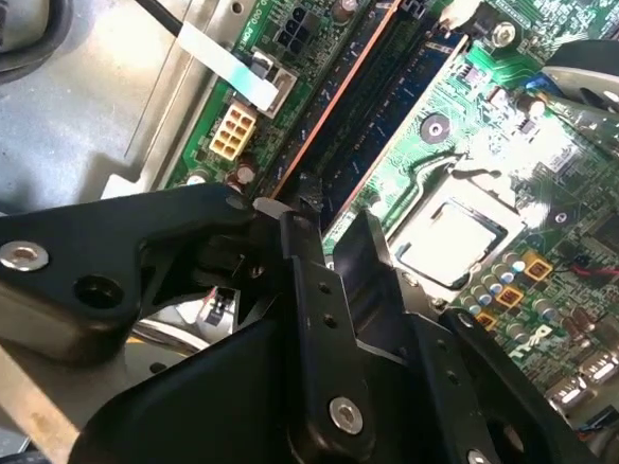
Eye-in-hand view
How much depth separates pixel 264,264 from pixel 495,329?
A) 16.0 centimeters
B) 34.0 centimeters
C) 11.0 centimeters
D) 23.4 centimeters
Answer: C
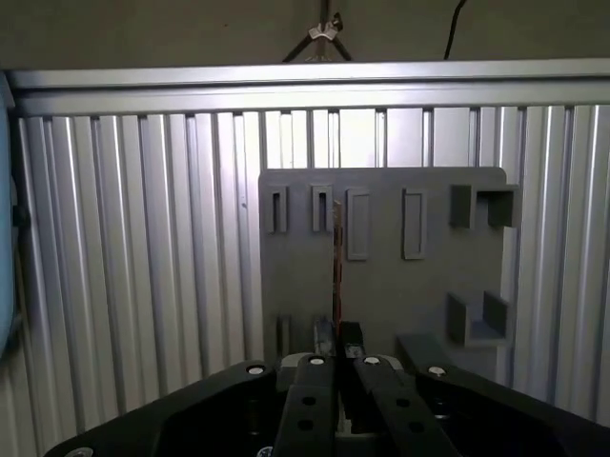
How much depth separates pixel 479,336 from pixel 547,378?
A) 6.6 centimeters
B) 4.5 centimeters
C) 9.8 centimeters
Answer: B
